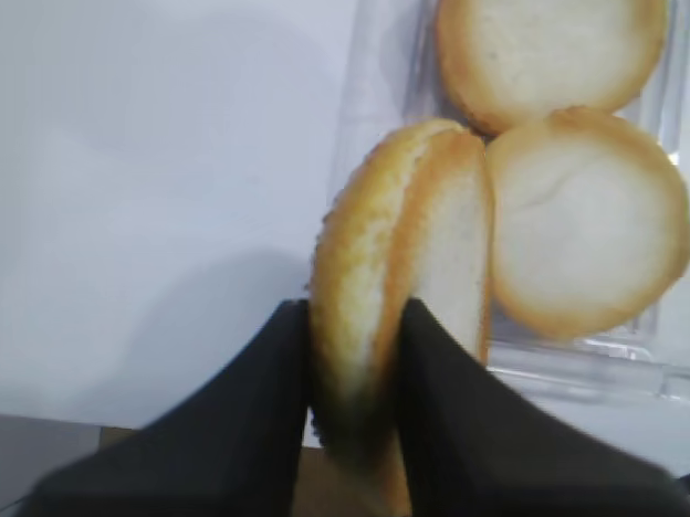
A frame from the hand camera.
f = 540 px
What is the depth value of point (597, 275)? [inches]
9in

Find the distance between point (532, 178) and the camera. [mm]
220mm

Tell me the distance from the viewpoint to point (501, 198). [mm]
221mm

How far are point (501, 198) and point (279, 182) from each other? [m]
0.12m

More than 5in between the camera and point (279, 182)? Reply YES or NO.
YES

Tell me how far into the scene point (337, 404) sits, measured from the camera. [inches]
4in

